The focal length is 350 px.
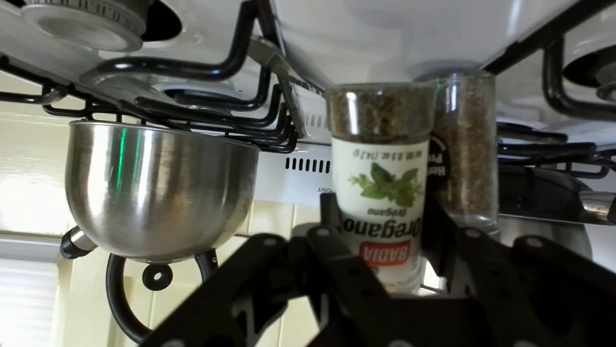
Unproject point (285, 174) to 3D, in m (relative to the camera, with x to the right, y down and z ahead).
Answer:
(-0.042, 0.000, 0.578)

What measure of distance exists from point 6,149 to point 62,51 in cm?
80.9

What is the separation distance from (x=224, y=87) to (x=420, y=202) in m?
0.212

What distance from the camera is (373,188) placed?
13.4 cm

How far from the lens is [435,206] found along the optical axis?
0.482 ft

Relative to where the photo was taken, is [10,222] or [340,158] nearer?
[340,158]

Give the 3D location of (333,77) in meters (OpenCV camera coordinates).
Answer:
(0.014, -0.061, 0.222)

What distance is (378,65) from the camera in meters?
0.190

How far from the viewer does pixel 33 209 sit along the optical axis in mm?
842

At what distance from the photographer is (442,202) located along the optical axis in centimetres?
16.7

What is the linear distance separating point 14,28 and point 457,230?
29.4 cm

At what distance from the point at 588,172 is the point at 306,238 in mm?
331

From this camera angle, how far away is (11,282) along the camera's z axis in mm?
781

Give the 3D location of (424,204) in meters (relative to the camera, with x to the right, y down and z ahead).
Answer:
(0.049, 0.013, 0.152)

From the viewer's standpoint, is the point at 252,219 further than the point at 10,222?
No

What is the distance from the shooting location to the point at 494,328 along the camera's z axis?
0.074m

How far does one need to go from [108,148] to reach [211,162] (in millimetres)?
89

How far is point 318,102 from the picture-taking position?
30.2 cm

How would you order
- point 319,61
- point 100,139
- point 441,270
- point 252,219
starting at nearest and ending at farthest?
point 441,270, point 319,61, point 100,139, point 252,219

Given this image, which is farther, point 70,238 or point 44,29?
point 70,238

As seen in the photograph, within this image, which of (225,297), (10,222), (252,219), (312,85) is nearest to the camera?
(225,297)

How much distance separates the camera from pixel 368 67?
0.646ft

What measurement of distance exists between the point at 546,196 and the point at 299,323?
53.5 cm
